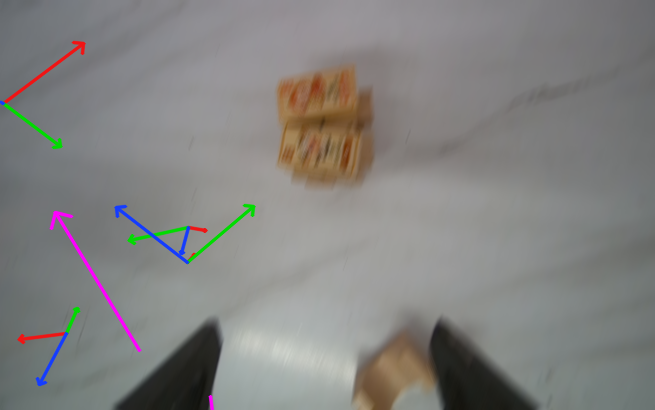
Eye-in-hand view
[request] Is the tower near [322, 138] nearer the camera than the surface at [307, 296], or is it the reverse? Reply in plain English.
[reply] I'd say the tower near [322, 138].
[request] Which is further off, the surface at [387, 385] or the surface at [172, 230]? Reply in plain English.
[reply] Farther: the surface at [172, 230]
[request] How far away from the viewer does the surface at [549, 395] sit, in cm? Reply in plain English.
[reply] The depth is 20.0 cm.
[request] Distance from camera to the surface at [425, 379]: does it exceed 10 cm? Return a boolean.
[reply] True
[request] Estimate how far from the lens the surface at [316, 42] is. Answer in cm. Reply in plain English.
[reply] I'd say 24.0 cm.
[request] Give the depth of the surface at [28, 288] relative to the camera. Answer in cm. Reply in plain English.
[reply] Looks like 30.5 cm.
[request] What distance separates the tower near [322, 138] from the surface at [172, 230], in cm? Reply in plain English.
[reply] Around 20.1 cm, point to point.
